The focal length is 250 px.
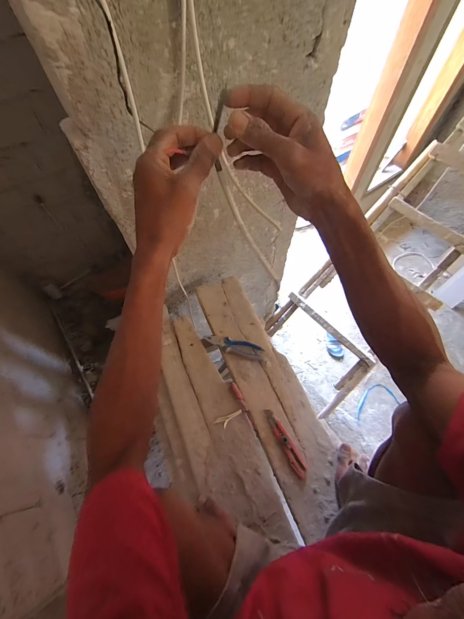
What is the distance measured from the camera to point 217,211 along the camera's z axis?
793 mm

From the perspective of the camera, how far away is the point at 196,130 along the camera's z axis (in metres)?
0.26

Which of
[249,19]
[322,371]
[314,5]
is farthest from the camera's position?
[322,371]

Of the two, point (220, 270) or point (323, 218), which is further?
point (220, 270)

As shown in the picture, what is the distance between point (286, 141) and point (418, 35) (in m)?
1.88

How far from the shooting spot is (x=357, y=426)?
1689 mm

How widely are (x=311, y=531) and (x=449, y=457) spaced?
20.03 inches

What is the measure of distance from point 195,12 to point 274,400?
83.4 cm

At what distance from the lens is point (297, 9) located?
0.52 meters

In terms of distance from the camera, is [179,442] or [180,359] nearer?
[179,442]

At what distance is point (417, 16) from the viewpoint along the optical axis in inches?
49.97

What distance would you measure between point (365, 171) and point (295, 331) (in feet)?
4.40

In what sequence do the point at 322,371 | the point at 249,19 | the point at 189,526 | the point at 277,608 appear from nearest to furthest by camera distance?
1. the point at 277,608
2. the point at 189,526
3. the point at 249,19
4. the point at 322,371

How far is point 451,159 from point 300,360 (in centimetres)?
146.4

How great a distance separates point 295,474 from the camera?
0.64m

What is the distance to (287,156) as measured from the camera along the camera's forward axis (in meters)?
0.24

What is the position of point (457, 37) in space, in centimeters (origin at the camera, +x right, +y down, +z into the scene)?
(152.0, -183.1, 170.3)

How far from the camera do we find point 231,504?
60.1 cm

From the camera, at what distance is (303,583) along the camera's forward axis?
24.0 cm

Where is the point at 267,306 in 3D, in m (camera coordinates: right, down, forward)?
(0.232, -0.023, 1.663)

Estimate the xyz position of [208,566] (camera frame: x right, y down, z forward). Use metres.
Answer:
(-0.025, 0.273, 0.272)

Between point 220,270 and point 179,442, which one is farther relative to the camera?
point 220,270

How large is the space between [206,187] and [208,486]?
771mm
